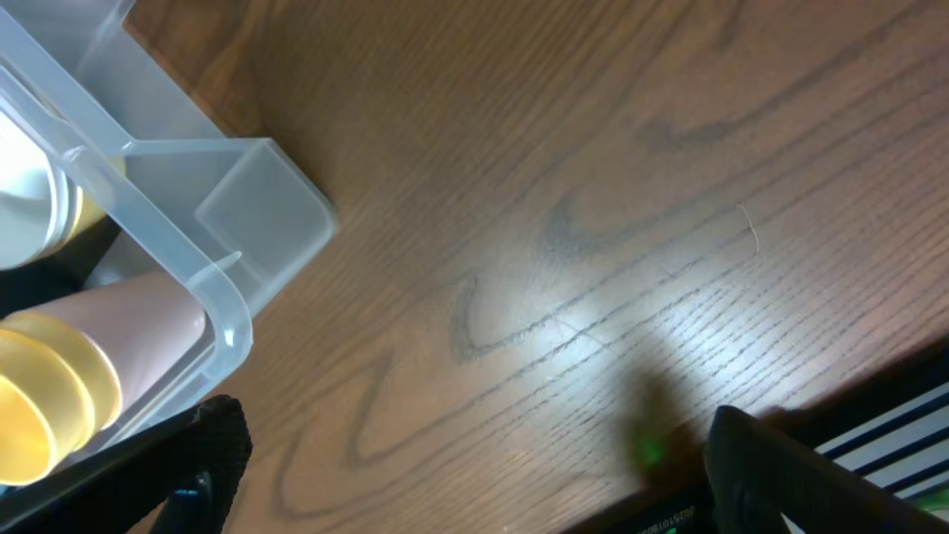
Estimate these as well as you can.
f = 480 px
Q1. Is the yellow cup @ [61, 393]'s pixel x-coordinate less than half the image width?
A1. Yes.

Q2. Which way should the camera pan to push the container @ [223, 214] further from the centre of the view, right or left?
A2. Right.

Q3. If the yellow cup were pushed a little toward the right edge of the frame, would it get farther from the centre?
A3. No.

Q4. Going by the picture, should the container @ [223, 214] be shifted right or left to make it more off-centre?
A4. Left.

